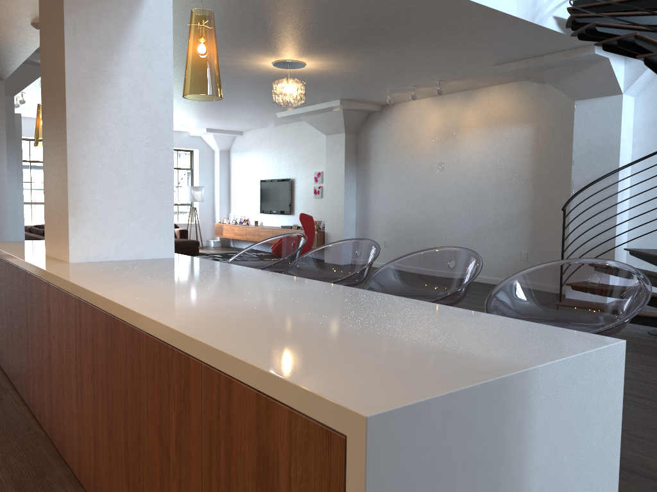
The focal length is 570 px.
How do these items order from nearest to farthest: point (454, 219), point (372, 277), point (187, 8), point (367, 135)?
point (372, 277) < point (187, 8) < point (454, 219) < point (367, 135)

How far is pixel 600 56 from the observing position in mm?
6428

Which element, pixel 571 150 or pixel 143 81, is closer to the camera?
pixel 143 81

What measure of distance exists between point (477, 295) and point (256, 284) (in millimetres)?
5670

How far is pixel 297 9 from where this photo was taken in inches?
208

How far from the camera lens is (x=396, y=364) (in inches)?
48.4

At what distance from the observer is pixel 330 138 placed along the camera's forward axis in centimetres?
1121

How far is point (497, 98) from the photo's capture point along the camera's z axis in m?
8.50

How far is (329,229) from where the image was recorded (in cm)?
1135

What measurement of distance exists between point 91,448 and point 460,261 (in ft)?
5.59

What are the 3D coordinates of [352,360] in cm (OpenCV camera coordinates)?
(5, 25, 125)

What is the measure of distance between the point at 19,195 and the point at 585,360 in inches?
334

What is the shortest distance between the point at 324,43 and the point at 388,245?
481 cm

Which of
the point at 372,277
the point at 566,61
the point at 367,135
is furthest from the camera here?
the point at 367,135

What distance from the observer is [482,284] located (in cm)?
858

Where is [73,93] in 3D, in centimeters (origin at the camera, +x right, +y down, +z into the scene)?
(-137, -82, 306)

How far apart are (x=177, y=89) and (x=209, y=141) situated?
5.76m

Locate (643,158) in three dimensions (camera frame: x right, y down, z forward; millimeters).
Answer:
(3438, -955, 6203)

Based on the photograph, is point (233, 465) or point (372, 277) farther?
point (372, 277)

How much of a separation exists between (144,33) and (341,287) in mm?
2007

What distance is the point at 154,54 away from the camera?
331cm

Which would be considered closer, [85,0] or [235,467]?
[235,467]

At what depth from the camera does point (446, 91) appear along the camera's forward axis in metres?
9.00
